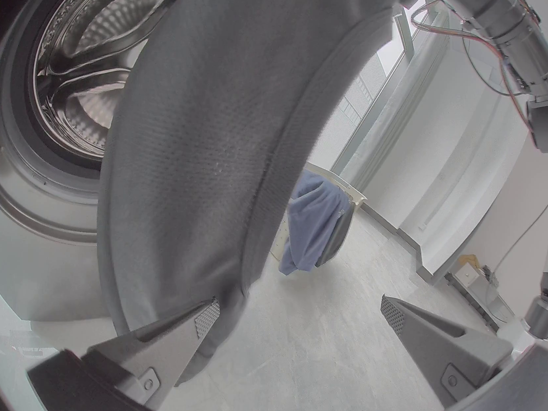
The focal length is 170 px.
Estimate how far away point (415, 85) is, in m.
1.329
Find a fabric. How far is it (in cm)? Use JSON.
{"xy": [317, 203], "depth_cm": 47.8}
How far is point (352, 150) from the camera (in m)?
1.804
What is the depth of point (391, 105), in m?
1.416
